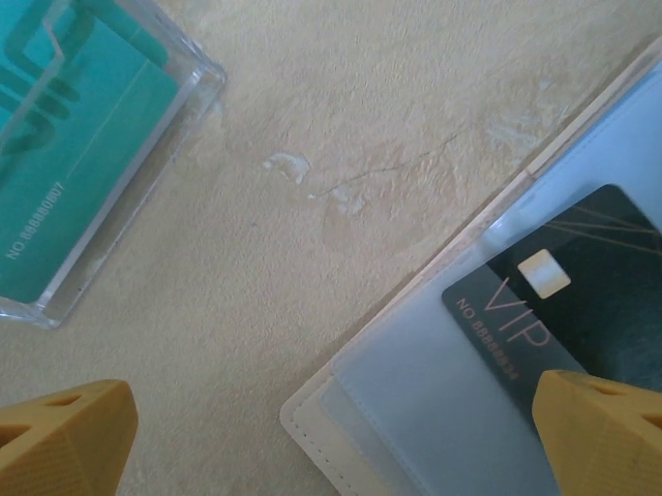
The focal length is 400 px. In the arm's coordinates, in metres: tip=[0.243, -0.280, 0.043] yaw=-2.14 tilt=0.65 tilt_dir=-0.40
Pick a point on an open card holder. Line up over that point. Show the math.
Open card holder: pixel (414, 408)
Spot straight below the gripper: (340, 378)
Error right in the picture: about 0.021 m
Error up in the picture: about -0.007 m
Picture right, in the arm's axes = (cos(yaw), sin(yaw)) = (cos(-2.14), sin(-2.14)) = (-0.539, -0.842)
Picture up, in the arm's axes = (-sin(yaw), cos(yaw)) = (0.842, -0.539)
Move = error right * picture right + error up * picture up = 0.021 * (-0.539, -0.842) + (-0.007) * (0.842, -0.539) = (-0.017, -0.014) m
New position = tip + move = (0.243, -0.280) + (-0.017, -0.014) = (0.226, -0.294) m
Length of the move = sqrt((-0.017)^2 + (-0.014)^2) = 0.022 m
Lined up to begin with (within 0.02 m)? 0.022 >= 0.02, so no
